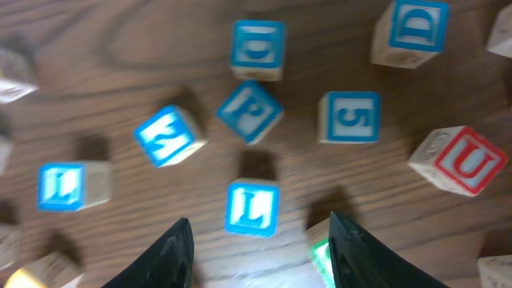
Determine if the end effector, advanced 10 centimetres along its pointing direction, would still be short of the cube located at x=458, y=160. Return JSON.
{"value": false}
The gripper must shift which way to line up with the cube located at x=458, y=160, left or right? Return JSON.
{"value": "right"}
